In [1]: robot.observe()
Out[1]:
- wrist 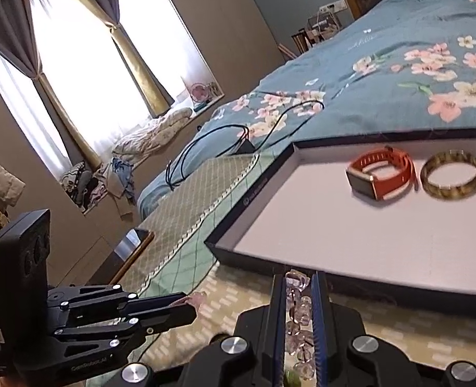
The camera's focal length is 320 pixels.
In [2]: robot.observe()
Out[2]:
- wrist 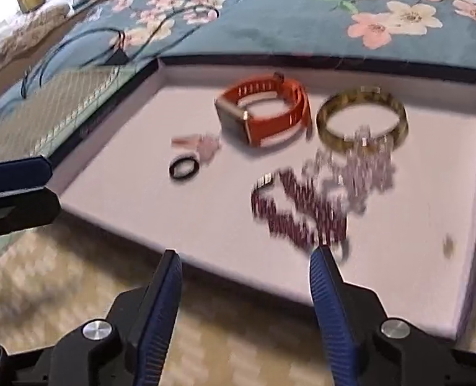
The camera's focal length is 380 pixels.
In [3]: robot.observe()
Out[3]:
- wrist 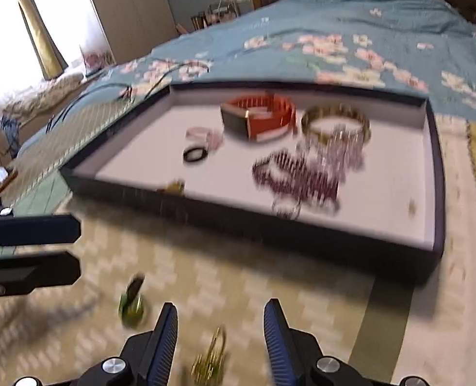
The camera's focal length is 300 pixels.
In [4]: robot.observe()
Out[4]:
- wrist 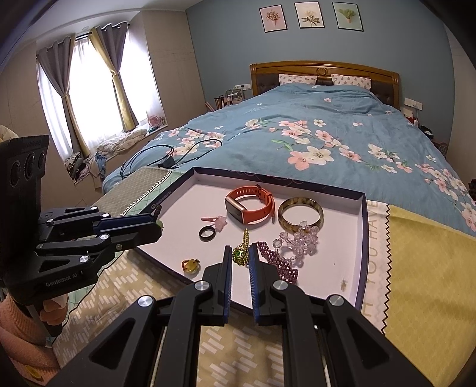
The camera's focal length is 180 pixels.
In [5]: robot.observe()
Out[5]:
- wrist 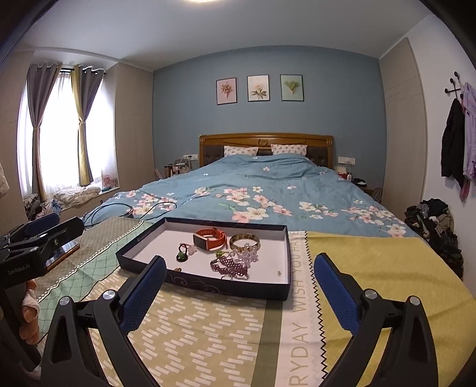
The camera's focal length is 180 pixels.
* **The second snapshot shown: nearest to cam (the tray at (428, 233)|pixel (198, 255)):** The tray at (428, 233).
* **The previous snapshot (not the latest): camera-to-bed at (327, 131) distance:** 26 inches.
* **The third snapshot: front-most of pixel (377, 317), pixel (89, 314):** Pixel (377, 317).
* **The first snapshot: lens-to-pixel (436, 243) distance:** 8 inches.
